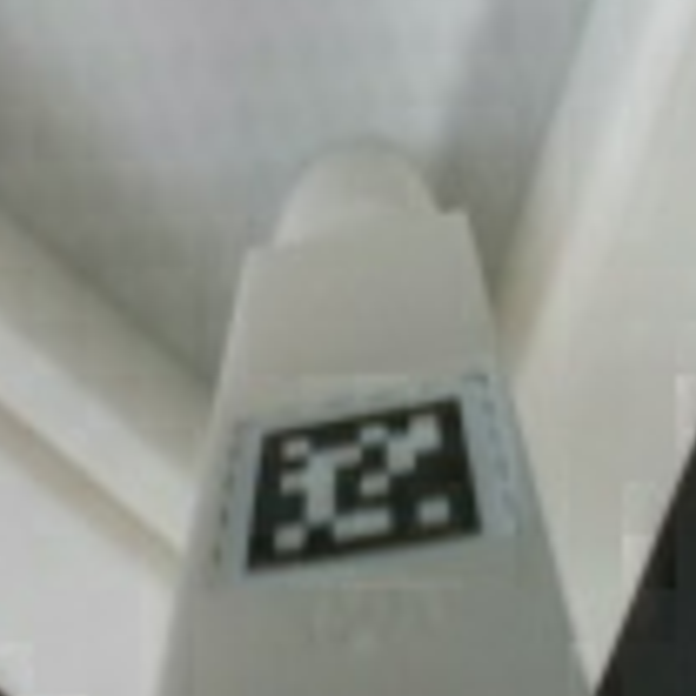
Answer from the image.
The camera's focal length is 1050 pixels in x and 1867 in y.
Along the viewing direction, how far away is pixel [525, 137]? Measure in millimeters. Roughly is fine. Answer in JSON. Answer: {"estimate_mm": 175}
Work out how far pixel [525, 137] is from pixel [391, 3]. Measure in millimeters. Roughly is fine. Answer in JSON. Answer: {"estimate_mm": 25}
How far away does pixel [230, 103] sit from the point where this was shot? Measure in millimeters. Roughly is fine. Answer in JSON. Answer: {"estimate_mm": 174}
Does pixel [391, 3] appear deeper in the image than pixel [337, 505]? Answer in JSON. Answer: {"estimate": true}
